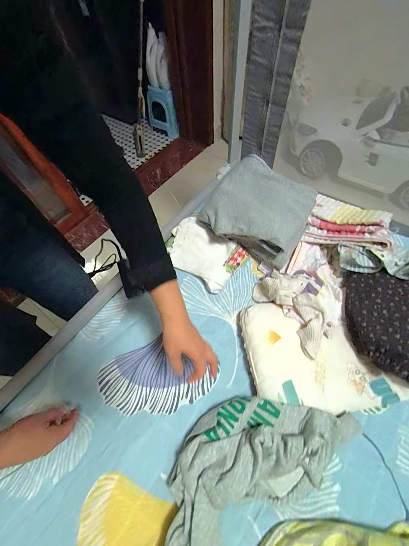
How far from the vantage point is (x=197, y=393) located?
0.50m

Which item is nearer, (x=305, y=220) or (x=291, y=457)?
(x=291, y=457)

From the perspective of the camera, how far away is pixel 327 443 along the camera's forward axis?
1.291ft

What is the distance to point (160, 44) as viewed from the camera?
4.743 feet

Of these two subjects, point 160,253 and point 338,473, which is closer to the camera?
point 160,253

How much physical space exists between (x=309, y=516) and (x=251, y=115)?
951 mm

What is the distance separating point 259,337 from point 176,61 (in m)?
1.83

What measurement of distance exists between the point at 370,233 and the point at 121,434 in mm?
745

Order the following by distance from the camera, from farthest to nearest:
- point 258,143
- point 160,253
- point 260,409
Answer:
1. point 258,143
2. point 260,409
3. point 160,253

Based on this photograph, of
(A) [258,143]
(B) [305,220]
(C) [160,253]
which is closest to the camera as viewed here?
(C) [160,253]

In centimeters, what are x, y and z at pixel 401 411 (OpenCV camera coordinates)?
(41.9, 29.5, 47.0)

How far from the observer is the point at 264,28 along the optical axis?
522 millimetres

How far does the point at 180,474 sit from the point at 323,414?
11.25 inches

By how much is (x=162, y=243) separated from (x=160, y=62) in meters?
1.80

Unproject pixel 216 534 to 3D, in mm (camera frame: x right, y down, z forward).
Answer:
(19, 426, 361)

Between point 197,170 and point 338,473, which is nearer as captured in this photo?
point 338,473

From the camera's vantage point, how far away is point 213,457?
1.311 ft

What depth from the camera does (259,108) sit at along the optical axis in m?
0.62

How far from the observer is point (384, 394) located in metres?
0.46

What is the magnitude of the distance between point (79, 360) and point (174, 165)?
1654mm

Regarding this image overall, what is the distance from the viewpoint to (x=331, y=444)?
0.39m

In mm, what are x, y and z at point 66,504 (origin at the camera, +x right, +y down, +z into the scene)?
(-262, 441, 421)

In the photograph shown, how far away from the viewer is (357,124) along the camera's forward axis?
4.412 ft
